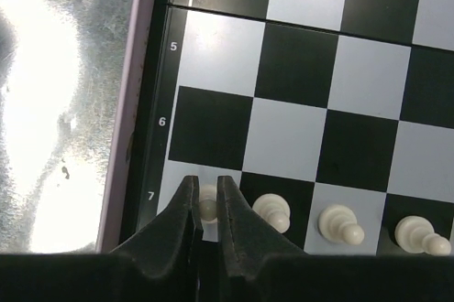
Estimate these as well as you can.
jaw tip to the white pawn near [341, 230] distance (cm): 5.4
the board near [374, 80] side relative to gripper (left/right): right
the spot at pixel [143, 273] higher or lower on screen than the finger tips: lower
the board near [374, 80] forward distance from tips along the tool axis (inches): 1.7
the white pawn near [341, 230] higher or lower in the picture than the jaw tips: lower
